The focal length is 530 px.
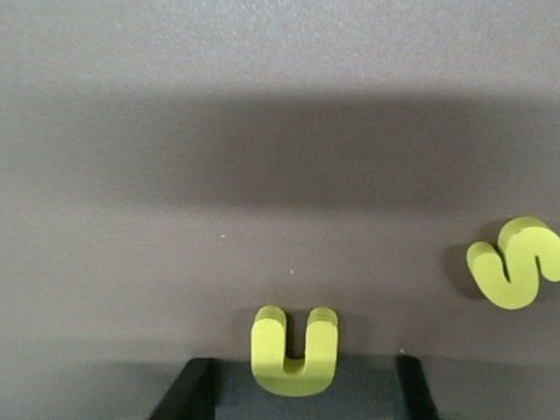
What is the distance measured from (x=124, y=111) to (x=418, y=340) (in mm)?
100

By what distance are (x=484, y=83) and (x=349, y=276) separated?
0.201ft

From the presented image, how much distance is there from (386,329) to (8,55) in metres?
0.120

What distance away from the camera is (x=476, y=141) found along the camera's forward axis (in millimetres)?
129

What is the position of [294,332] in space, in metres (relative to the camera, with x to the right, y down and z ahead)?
(0.005, 0.034, 0.151)

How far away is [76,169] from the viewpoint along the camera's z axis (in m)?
0.141

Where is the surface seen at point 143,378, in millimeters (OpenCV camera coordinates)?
(-39, 48, 160)

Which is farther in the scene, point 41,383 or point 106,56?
point 41,383

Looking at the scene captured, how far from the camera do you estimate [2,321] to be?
0.517ft

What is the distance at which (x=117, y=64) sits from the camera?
132mm

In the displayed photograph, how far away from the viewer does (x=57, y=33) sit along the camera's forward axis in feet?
0.429

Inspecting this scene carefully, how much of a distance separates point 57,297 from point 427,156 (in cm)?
10.8

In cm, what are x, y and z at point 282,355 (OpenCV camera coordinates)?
(0.1, 4.0, 14.8)

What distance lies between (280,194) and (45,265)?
0.067m

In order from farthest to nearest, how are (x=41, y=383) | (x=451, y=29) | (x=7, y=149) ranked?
(x=41, y=383) → (x=7, y=149) → (x=451, y=29)

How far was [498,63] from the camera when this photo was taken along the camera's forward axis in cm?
12.2

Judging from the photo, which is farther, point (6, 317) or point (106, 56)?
point (6, 317)

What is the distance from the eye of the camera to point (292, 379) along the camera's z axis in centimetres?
14.9

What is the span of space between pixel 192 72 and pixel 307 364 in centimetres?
8.3

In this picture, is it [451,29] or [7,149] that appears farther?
[7,149]

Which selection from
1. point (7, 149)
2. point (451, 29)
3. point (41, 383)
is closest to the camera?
point (451, 29)

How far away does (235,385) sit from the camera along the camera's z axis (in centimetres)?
15.8

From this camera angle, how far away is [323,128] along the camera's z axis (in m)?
0.132
